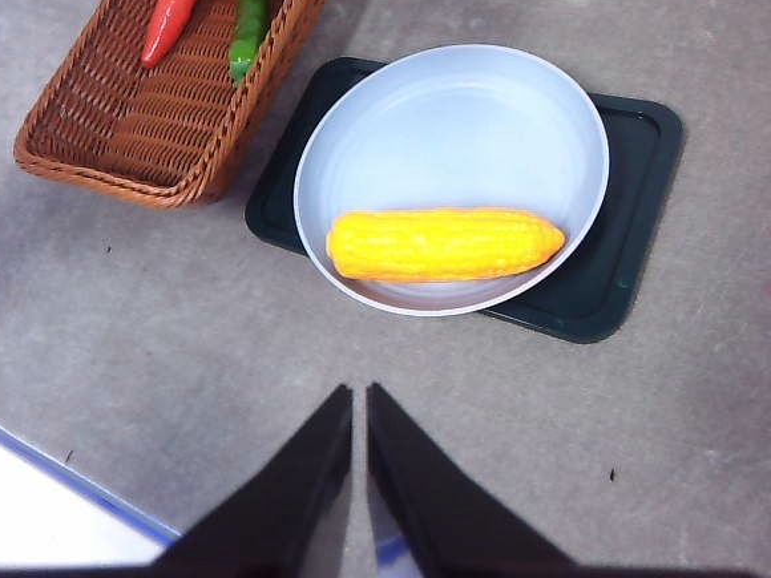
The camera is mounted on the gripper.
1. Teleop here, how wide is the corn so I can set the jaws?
Approximately 4.3cm.
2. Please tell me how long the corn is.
Somewhere around 13.6cm.
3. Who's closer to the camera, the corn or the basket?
It looks like the corn is nearer.
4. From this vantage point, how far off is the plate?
Roughly 42.2cm.
